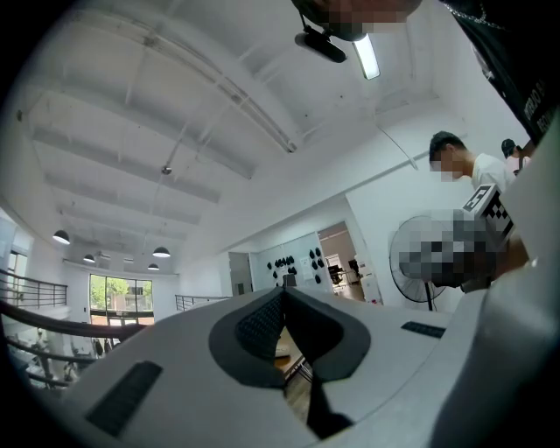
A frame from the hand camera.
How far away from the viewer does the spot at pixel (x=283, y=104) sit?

1.60 meters.

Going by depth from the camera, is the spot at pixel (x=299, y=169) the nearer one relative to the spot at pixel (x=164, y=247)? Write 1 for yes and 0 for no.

1

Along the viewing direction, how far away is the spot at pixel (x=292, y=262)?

3.99 meters.

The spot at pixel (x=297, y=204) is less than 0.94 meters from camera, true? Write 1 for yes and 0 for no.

0

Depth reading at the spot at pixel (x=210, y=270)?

3.64 meters.

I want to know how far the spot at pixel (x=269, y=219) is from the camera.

2.31 meters.

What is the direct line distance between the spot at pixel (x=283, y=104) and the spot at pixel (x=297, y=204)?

1.58 meters.

